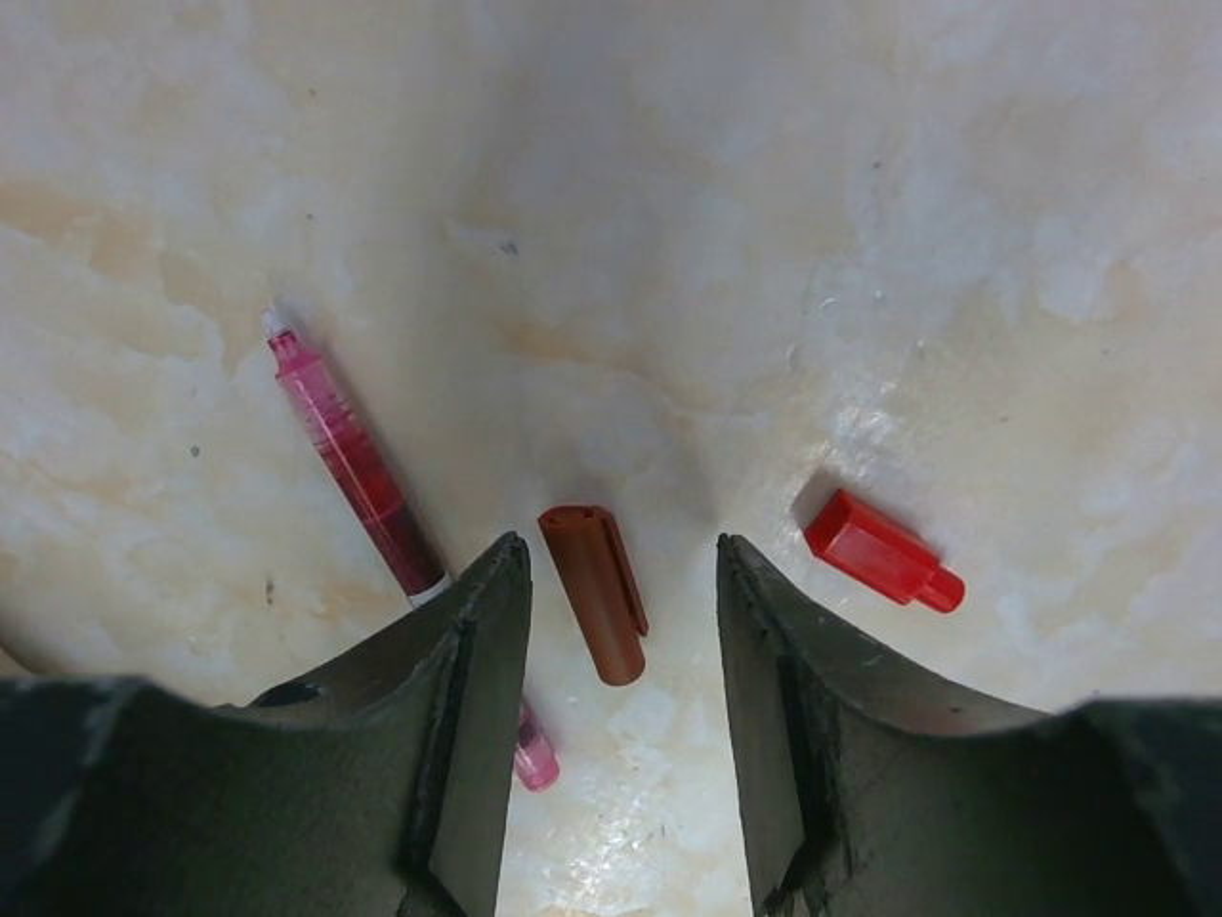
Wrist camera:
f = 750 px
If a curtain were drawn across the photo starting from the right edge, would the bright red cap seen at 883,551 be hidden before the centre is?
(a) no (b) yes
(b)
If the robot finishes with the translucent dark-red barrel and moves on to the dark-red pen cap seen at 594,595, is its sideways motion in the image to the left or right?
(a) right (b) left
(a)
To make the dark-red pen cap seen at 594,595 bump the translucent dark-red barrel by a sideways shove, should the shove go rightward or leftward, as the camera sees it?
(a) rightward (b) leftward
(b)
